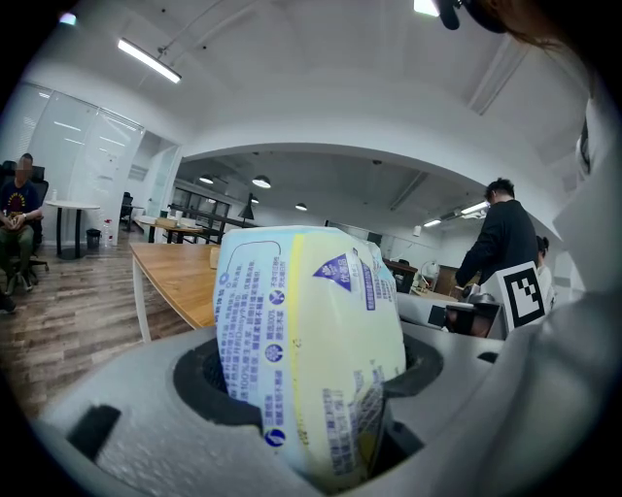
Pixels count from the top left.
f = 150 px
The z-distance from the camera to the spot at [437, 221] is 4.30 metres.
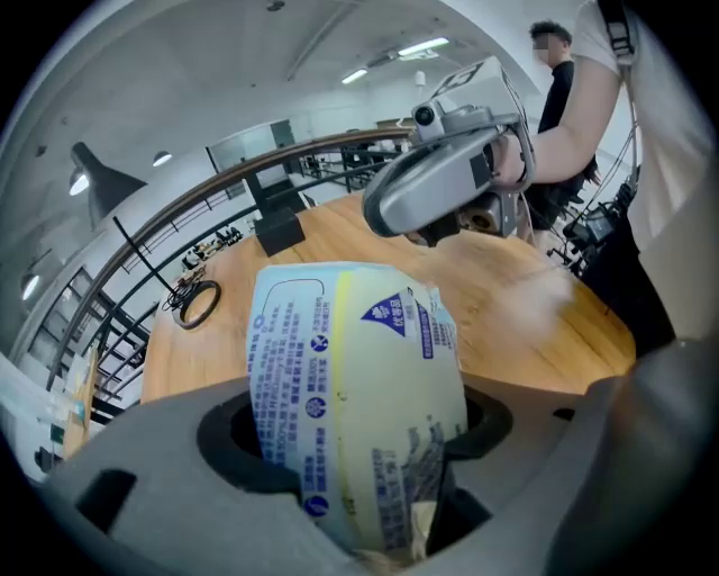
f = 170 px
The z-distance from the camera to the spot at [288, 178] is 5.33 metres.
